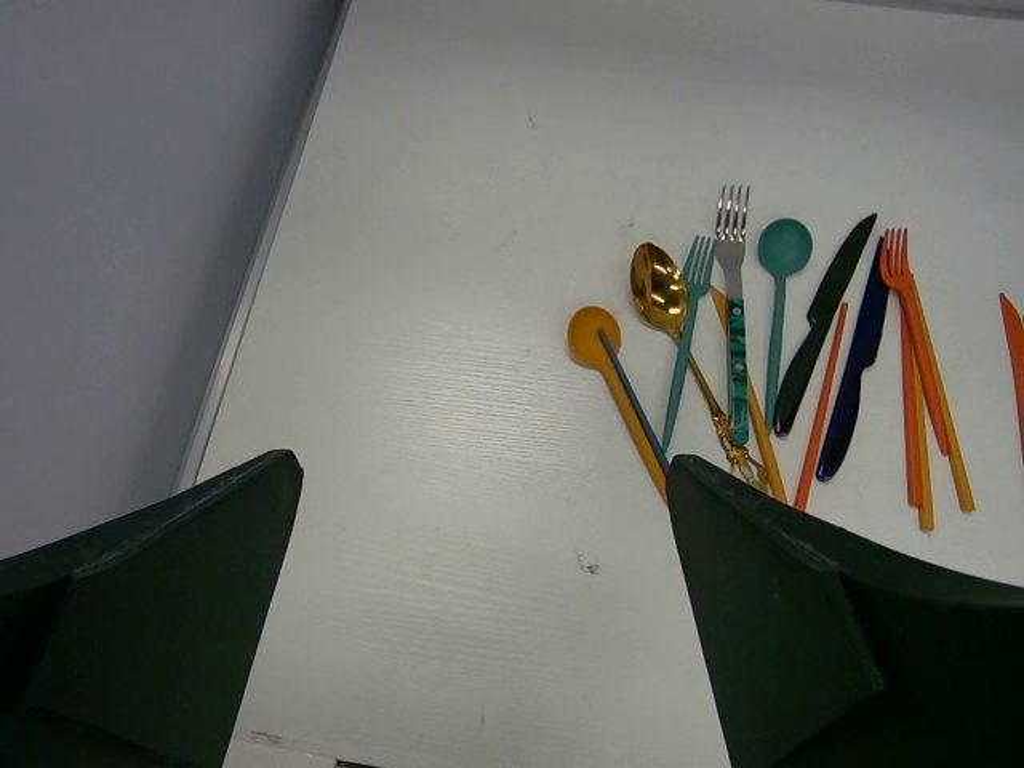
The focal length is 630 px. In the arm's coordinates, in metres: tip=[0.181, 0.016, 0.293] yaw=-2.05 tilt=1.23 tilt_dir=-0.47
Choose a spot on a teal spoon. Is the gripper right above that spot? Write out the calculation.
Teal spoon: pixel (784, 247)
Where the gripper would land: (501, 567)
Offset right in the picture: about 0.219 m
Offset up in the picture: about 0.241 m
Picture right, in the arm's axes = (cos(yaw), sin(yaw)) = (cos(-2.05), sin(-2.05)) = (-0.461, -0.887)
Picture up, in the arm's axes = (-sin(yaw), cos(yaw)) = (0.887, -0.461)
Move = offset right * picture right + offset up * picture up = 0.219 * (-0.461, -0.887) + 0.241 * (0.887, -0.461) = (0.113, -0.305) m
New position = tip + move = (0.181, 0.016) + (0.113, -0.305) = (0.294, -0.289) m
Length of the move = sqrt(0.113^2 + (-0.305)^2) = 0.325 m
Lined up (within 0.02 m)? 0.325 >= 0.02, so no
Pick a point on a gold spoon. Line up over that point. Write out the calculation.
Gold spoon: pixel (656, 279)
Where the gripper would land: (501, 567)
Offset right in the picture: about 0.114 m
Offset up in the picture: about 0.206 m
Picture right, in the arm's axes = (cos(yaw), sin(yaw)) = (cos(-2.05), sin(-2.05)) = (-0.461, -0.887)
Picture up, in the arm's axes = (-sin(yaw), cos(yaw)) = (0.887, -0.461)
Move = offset right * picture right + offset up * picture up = 0.114 * (-0.461, -0.887) + 0.206 * (0.887, -0.461) = (0.130, -0.196) m
New position = tip + move = (0.181, 0.016) + (0.130, -0.196) = (0.311, -0.180) m
Length of the move = sqrt(0.130^2 + (-0.196)^2) = 0.235 m
Lined up already (within 0.02 m)? 0.235 >= 0.02, so no
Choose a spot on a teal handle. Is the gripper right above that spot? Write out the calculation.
Teal handle: pixel (692, 304)
Where the gripper would land: (501, 567)
Offset right in the picture: about 0.144 m
Offset up in the picture: about 0.195 m
Picture right, in the arm's axes = (cos(yaw), sin(yaw)) = (cos(-2.05), sin(-2.05)) = (-0.461, -0.887)
Picture up, in the arm's axes = (-sin(yaw), cos(yaw)) = (0.887, -0.461)
Move = offset right * picture right + offset up * picture up = 0.144 * (-0.461, -0.887) + 0.195 * (0.887, -0.461) = (0.107, -0.218) m
New position = tip + move = (0.181, 0.016) + (0.107, -0.218) = (0.288, -0.202) m
Length of the move = sqrt(0.107^2 + (-0.218)^2) = 0.243 m
Lined up (within 0.02 m)? 0.243 >= 0.02, so no
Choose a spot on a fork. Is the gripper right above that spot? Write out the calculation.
Fork: pixel (730, 228)
Where the gripper would land: (501, 567)
Offset right in the picture: about 0.183 m
Offset up in the picture: about 0.268 m
Picture right, in the arm's axes = (cos(yaw), sin(yaw)) = (cos(-2.05), sin(-2.05)) = (-0.461, -0.887)
Picture up, in the arm's axes = (-sin(yaw), cos(yaw)) = (0.887, -0.461)
Move = offset right * picture right + offset up * picture up = 0.183 * (-0.461, -0.887) + 0.268 * (0.887, -0.461) = (0.153, -0.286) m
New position = tip + move = (0.181, 0.016) + (0.153, -0.286) = (0.334, -0.270) m
Length of the move = sqrt(0.153^2 + (-0.286)^2) = 0.324 m
Lined up (within 0.02 m)? 0.324 >= 0.02, so no
